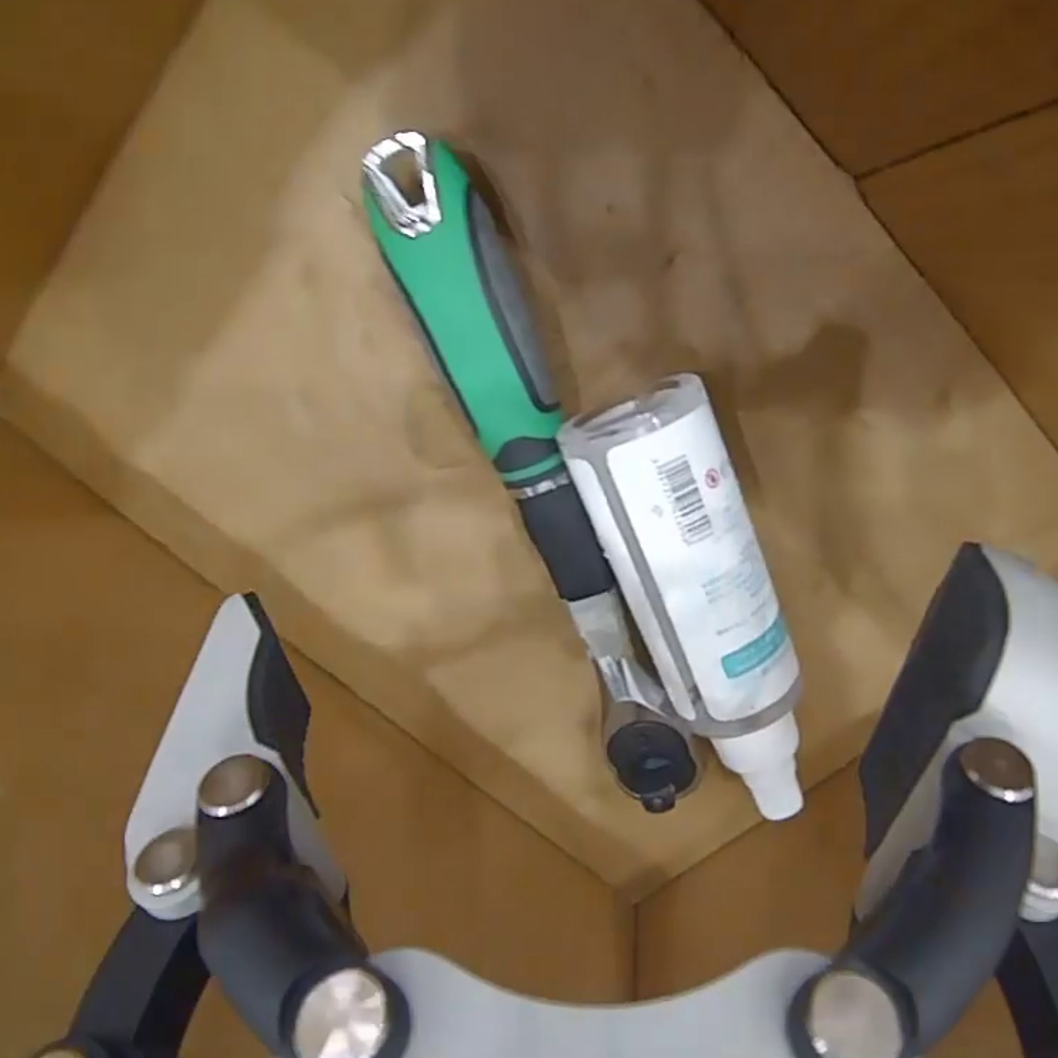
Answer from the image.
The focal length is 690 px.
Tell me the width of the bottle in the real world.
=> 3.7 cm
